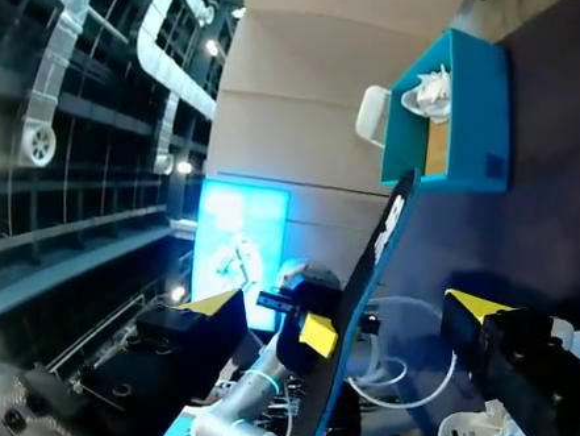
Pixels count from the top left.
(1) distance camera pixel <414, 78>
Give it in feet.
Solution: 1.9
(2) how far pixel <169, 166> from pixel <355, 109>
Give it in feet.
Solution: 14.4
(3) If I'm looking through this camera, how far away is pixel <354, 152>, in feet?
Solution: 6.8
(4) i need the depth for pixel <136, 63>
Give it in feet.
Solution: 10.7
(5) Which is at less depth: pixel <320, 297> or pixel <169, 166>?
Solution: pixel <320, 297>
